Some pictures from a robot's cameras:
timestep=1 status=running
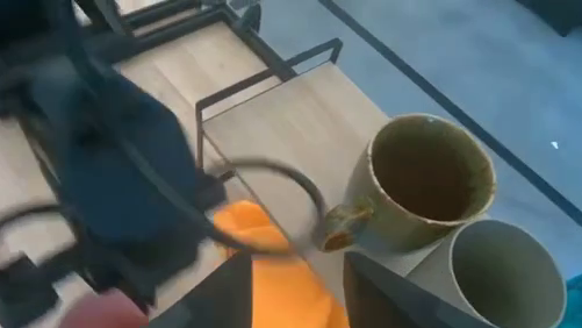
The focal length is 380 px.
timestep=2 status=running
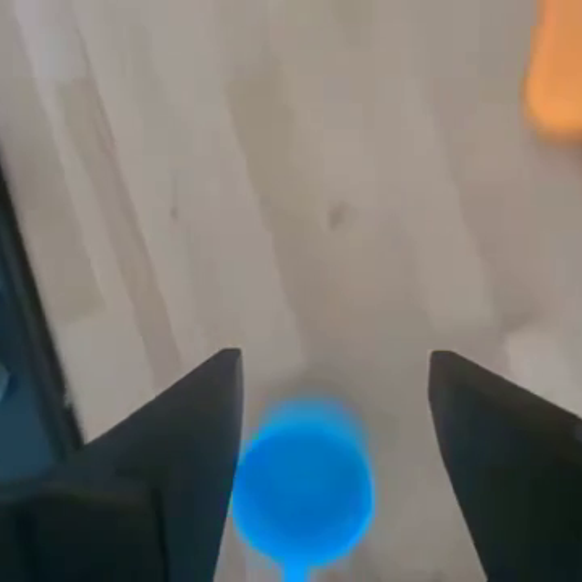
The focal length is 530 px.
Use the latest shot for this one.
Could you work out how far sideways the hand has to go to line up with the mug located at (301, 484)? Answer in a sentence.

With respect to the gripper tips, the lateral displacement of the mug located at (301, 484) is 8 millimetres to the left.

